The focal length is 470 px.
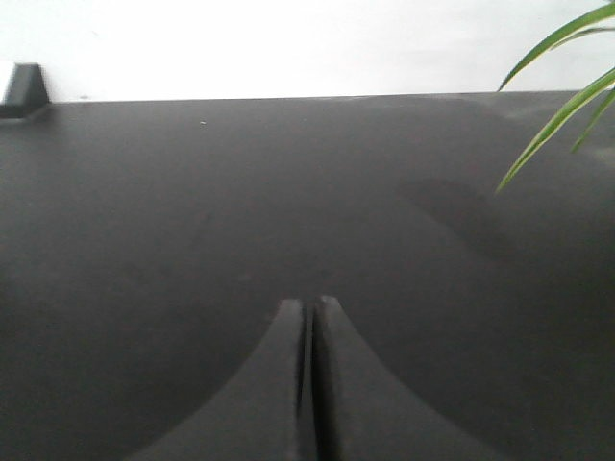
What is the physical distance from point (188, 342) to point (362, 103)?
581mm

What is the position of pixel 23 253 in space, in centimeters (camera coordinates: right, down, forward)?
(-25.5, 3.3, 42.4)

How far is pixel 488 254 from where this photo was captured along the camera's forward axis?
0.419 metres

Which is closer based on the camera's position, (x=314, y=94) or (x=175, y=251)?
(x=175, y=251)

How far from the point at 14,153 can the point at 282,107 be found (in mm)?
394

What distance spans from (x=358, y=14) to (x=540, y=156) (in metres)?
0.377

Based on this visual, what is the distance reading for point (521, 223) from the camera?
1.534 ft

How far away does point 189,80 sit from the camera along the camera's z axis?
823 mm

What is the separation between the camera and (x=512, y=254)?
1.381ft

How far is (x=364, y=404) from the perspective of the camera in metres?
0.072

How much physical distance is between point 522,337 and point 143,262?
1.001 ft

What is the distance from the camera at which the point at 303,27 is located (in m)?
0.789

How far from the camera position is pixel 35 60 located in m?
0.792

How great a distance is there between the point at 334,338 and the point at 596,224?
0.461 m

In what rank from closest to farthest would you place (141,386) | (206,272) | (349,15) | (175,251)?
(141,386), (206,272), (175,251), (349,15)

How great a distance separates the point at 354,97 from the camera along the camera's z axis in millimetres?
844

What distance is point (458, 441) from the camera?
0.211 ft

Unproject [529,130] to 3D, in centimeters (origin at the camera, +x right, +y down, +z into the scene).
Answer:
(32.1, -12.6, 69.8)

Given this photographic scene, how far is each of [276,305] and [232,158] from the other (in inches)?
11.52

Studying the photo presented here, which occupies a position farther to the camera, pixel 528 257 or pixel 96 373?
pixel 528 257

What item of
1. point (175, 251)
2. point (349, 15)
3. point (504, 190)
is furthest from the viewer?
point (349, 15)

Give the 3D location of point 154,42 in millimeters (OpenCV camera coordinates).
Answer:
(-258, -287, 787)

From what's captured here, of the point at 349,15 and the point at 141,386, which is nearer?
the point at 141,386
